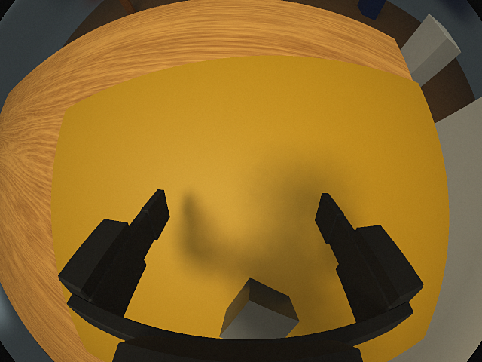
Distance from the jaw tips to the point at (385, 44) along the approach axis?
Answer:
Estimated 0.140 meters.
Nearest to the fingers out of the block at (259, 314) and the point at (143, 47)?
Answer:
My pick is the block at (259, 314).
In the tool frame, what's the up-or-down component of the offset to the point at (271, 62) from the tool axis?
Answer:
A correction of 0.102 meters up.
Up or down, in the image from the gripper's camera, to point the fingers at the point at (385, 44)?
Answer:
Nudge it up.
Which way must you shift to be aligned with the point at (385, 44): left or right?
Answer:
For the point at (385, 44), it's right.
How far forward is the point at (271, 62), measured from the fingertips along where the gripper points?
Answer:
0.095 meters from the fingertips.
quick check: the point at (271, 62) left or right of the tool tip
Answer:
Going by the photo, right.
